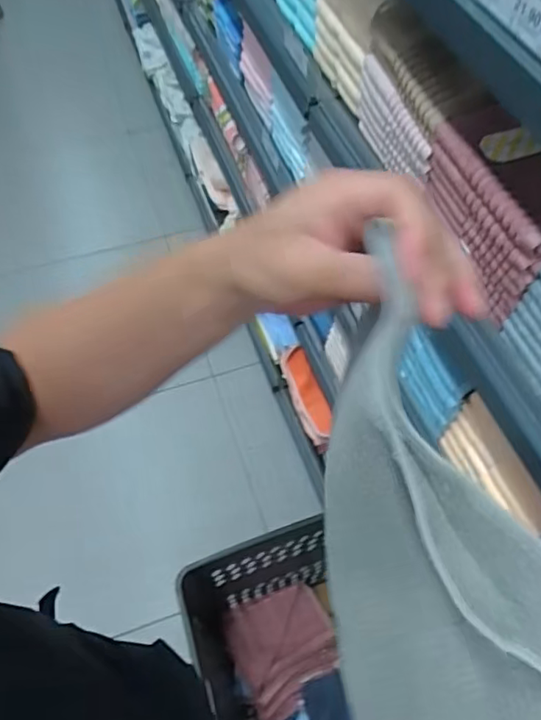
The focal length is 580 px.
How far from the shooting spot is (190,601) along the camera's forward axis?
3.265 ft

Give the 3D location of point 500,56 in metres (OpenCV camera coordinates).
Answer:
(0.239, -0.315, 0.601)

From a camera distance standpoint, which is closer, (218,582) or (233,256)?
(233,256)

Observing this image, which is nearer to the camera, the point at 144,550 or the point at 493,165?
the point at 493,165

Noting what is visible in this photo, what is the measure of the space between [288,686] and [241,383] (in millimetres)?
936

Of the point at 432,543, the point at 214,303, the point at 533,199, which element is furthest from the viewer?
the point at 533,199

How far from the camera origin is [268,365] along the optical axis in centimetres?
170.6

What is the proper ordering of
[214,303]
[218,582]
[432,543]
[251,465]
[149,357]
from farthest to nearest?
[251,465]
[218,582]
[149,357]
[214,303]
[432,543]

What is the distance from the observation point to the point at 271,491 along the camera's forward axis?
1767 mm

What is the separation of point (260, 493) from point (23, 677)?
4.928ft

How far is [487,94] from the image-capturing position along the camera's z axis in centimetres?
62.7

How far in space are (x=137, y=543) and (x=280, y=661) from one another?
2.619ft

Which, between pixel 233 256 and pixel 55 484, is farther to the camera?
pixel 55 484

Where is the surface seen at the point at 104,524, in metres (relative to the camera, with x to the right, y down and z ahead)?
(-0.533, 0.530, 1.866)

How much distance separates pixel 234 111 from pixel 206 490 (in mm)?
1143

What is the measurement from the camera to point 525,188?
0.56 meters

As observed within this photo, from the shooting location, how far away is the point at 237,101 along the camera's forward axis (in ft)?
5.16

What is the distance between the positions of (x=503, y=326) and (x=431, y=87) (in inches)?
11.15

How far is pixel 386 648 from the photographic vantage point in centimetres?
28.5

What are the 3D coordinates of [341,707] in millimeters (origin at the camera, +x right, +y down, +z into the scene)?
(132, 653, 1077)

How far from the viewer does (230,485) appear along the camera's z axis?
6.003 feet

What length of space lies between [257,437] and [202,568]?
81.6 cm

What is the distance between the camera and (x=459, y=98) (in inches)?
25.21
